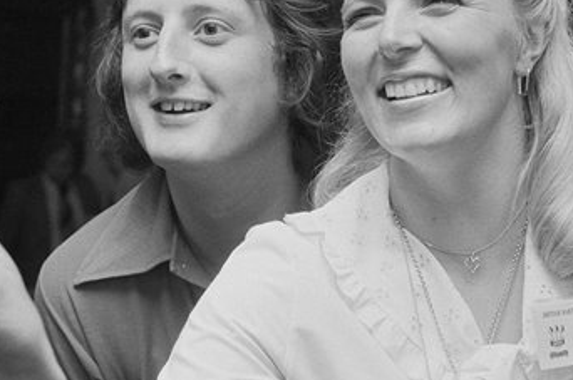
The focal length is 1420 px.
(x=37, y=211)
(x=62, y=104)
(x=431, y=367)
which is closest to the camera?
(x=431, y=367)

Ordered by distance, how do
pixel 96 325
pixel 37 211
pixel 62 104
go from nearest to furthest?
pixel 96 325
pixel 37 211
pixel 62 104

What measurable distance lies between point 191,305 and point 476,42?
0.72 metres

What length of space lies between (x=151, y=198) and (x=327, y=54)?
1.28 feet

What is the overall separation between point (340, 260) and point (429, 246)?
0.14 metres

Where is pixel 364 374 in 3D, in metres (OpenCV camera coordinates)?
(0.09, 0.21, 1.63)

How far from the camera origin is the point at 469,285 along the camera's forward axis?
1744 millimetres

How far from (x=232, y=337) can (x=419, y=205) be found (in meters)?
0.32

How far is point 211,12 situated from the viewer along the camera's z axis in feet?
6.99

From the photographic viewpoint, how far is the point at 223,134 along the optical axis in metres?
2.08

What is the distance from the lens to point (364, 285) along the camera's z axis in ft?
5.50

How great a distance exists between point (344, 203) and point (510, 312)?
24cm

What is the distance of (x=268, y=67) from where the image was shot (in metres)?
2.20

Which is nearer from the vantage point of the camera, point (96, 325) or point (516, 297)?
point (516, 297)

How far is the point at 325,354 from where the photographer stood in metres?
1.62

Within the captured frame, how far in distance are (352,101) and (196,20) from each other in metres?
0.31

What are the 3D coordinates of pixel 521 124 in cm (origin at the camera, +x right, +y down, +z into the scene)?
(30, -8, 180)

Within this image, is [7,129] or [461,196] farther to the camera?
[7,129]

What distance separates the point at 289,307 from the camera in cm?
162

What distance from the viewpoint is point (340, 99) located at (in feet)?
7.70

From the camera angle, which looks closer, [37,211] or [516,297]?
[516,297]

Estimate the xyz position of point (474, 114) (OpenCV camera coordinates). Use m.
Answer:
(0.22, -0.09, 1.66)

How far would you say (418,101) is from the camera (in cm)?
163
